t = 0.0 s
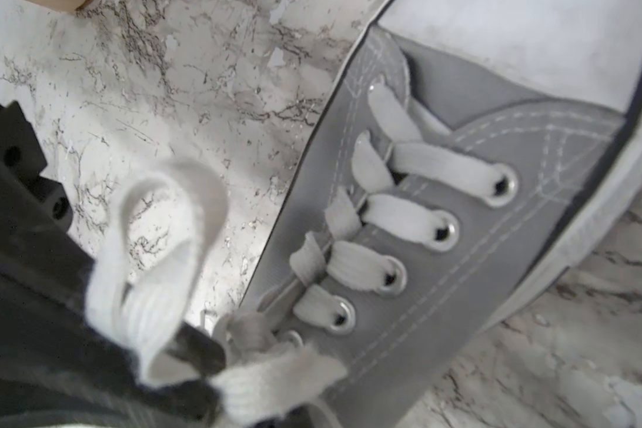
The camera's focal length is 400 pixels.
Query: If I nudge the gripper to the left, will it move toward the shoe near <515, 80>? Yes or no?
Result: no
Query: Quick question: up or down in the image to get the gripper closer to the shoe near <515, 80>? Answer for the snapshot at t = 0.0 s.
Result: up
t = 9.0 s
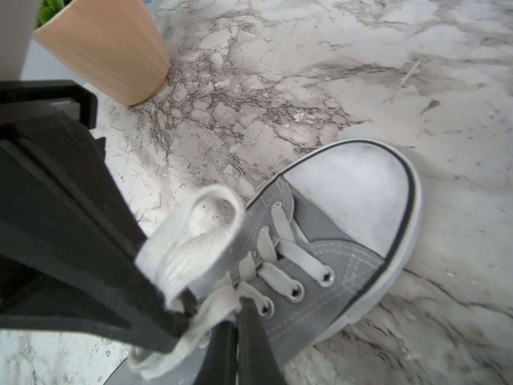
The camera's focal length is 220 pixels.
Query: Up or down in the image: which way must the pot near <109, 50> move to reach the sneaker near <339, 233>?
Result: down
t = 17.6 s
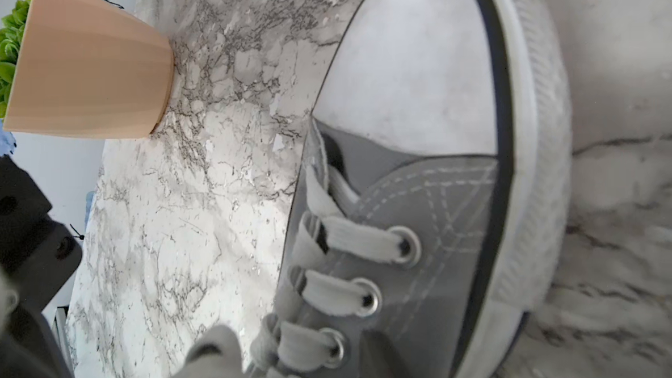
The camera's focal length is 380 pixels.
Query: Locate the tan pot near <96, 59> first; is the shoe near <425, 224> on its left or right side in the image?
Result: right
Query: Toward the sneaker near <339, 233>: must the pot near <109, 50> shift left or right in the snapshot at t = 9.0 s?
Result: right
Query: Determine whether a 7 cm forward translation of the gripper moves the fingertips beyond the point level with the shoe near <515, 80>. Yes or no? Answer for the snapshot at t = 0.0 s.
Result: yes
